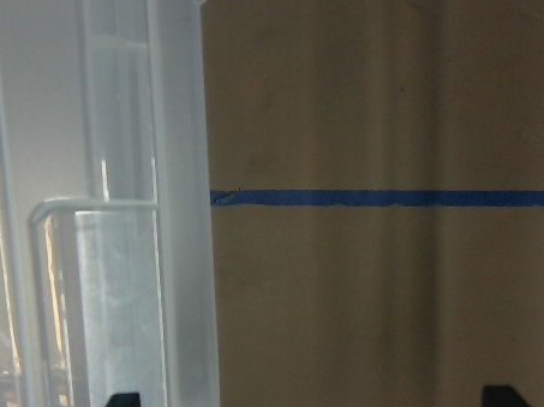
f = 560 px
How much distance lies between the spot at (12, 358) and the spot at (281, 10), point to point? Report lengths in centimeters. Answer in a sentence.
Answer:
That's roughly 27.9 cm.
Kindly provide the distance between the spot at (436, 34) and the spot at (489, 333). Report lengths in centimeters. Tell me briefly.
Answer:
~19.1 cm
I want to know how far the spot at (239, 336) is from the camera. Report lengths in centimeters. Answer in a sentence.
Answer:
That's 36.3 cm.
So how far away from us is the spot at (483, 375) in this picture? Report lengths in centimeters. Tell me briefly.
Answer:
Looks like 36.7 cm.
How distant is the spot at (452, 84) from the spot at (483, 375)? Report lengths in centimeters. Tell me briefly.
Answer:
Around 18.9 cm, point to point.
